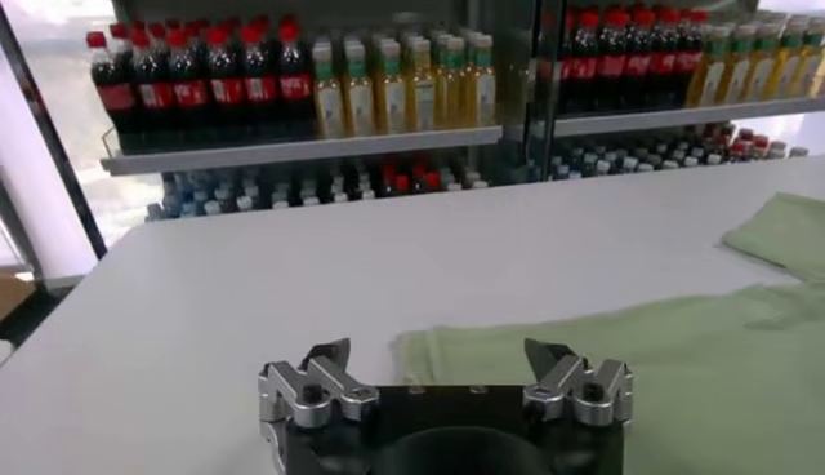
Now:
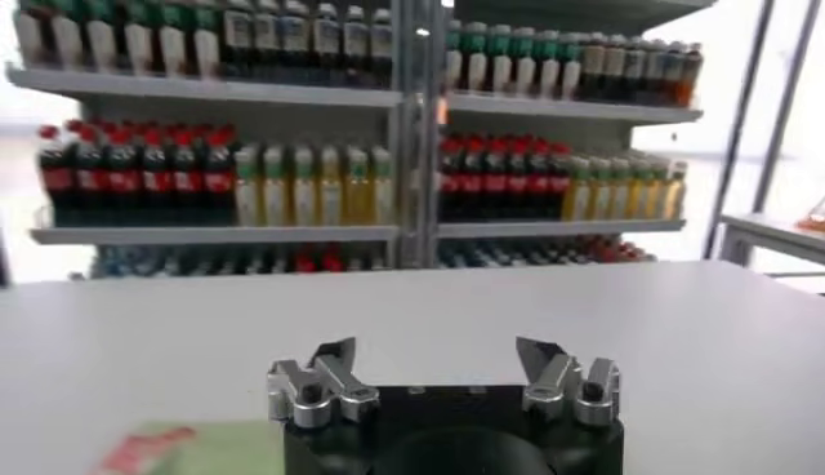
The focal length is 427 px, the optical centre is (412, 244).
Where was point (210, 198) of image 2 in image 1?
[288, 106]
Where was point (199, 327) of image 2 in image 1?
[399, 272]
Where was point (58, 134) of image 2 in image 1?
[106, 42]
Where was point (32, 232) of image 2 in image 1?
[103, 163]
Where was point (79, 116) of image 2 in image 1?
[117, 18]
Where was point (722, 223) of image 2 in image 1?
out of view
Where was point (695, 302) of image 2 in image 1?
out of view
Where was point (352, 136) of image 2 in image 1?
[428, 20]
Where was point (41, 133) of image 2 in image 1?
[90, 42]
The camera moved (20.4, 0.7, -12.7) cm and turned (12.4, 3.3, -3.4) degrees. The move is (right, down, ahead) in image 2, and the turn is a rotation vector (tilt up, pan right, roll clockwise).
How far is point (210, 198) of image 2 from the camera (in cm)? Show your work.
In image 1: (288, 106)
Lens distortion: small
With the camera's turn undone = (288, 106) rotated by (-12.4, -3.3, 3.4) degrees = (273, 194)
Shift in x = 273 - 210 = 63 px
Pixels from centre = 273 - 412 = -139 px
Depth = (focal length * move right - pixels from centre * move ahead) / shift = (427 * 20.4 - (-139) * (-12.7)) / 63 = (8710.8 - 1765.3) / 63 = 6945.5 / 63 = 110.2 cm
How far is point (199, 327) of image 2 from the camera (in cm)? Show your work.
In image 1: (399, 272)
Lens distortion: small
With the camera's turn undone = (399, 272) rotated by (-12.4, -3.3, 3.4) degrees = (369, 366)
Shift in x = 369 - 199 = 170 px
Pixels from centre = 369 - 412 = -43 px
Depth = (focal length * move right - pixels from centre * move ahead) / shift = (427 * 20.4 - (-43) * (-12.7)) / 170 = (8710.8 - 546.1) / 170 = 8164.7 / 170 = 48.0 cm
